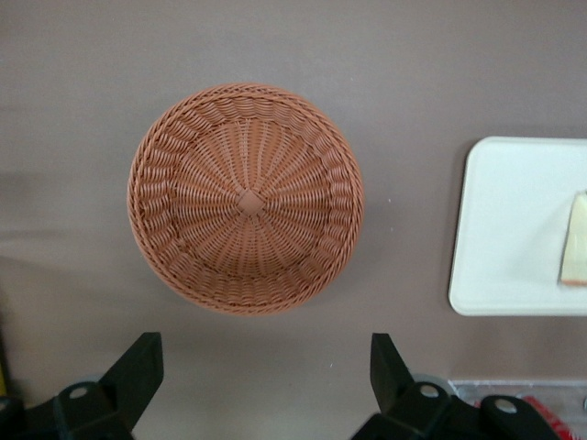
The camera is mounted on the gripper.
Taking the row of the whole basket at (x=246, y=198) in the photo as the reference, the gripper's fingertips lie below it.
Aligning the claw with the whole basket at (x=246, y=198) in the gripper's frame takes 2.1 inches to the left and 1.3 inches up.
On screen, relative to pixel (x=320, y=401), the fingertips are higher.
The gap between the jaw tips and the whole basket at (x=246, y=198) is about 13.2 inches.
